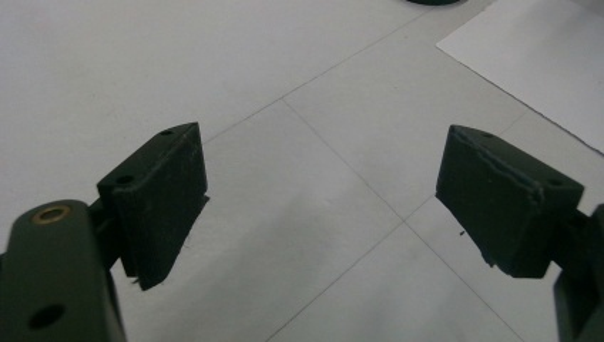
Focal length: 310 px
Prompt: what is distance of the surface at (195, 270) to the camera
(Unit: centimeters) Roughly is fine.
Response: 13cm

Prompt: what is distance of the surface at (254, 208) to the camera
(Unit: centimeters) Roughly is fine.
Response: 14cm

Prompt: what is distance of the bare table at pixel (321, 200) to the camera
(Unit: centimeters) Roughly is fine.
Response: 14cm

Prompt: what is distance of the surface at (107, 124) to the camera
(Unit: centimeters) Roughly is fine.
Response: 16cm

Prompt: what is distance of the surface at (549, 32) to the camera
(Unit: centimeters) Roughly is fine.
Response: 20cm

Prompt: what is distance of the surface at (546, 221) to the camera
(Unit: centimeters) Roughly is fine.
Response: 7cm

